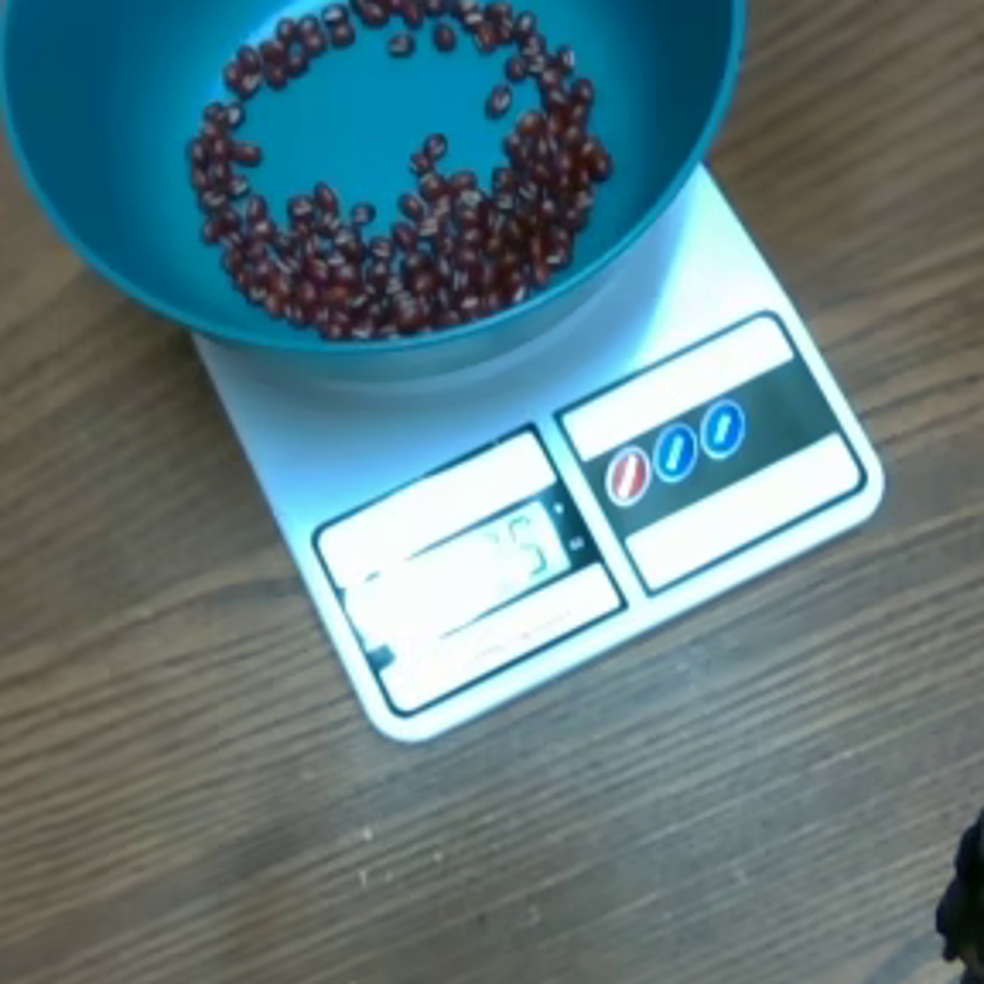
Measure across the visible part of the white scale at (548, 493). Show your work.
Real size ≈ 15.2 cm
Opposite edges: (291, 551), (801, 319)
Apparent size = √((801 - 291)² + (551 - 319)²) = 560 px
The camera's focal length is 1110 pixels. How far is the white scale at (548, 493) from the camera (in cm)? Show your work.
Depth = focal length × real size / apparent size = 1110 × 15.2 / 560 = 30.1 cm
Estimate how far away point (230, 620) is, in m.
0.314
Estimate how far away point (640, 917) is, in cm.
28.4
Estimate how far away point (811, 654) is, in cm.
29.9
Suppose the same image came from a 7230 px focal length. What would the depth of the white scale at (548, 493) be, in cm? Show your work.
Depth = focal length × real size / apparent size = 7230 × 15.2 / 560 = 196.2 cm
